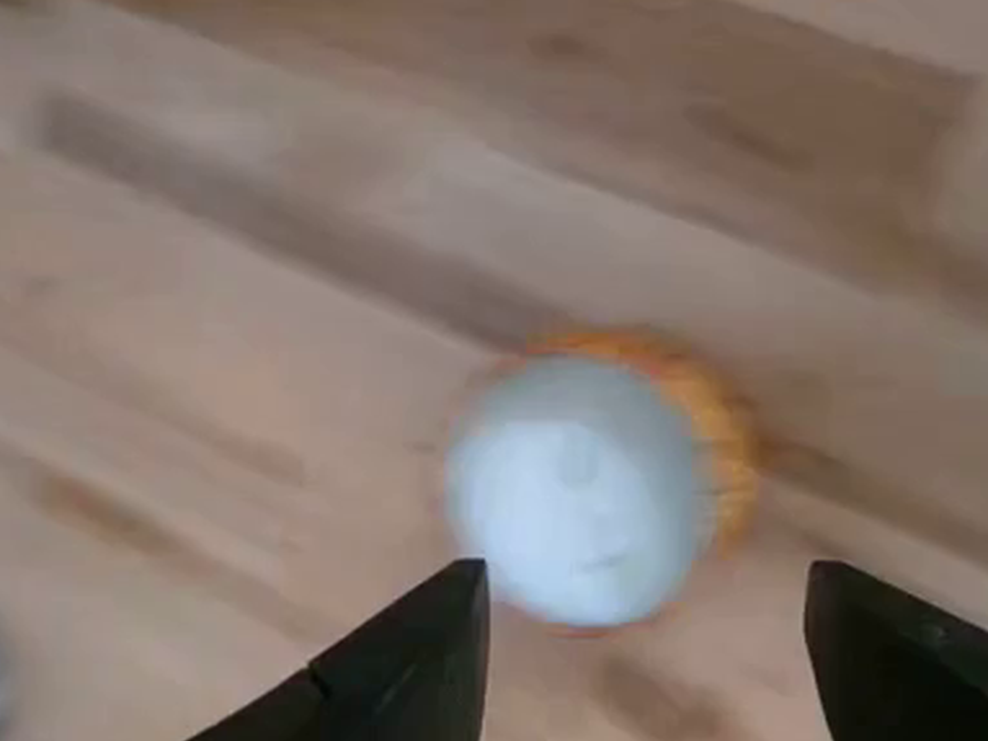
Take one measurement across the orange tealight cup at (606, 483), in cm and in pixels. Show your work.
Physical size ≈ 5.5 cm
Edges: (503, 372), (689, 572)
Apparent size = √((689 - 503)² + (572 - 372)²) = 273 px
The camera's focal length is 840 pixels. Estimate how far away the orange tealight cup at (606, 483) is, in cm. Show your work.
Depth = focal length · physical size / apparent size = 840 · 5.5 / 273 = 16.9 cm
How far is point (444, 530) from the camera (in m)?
0.212
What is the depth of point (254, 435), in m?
0.225
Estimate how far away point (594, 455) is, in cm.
16.2
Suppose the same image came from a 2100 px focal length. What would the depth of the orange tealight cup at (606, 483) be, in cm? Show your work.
Depth = focal length · physical size / apparent size = 2100 · 5.5 / 273 = 42.3 cm
